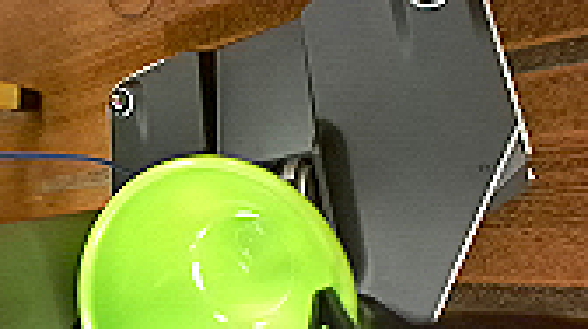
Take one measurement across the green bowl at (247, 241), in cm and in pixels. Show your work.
Actual size ≈ 10.7 cm
Edge pixels: (89, 241), (337, 241)
Apparent size = 337 - 89 = 248 px
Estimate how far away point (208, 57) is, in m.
0.568
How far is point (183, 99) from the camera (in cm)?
54.5
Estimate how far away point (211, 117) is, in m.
0.542
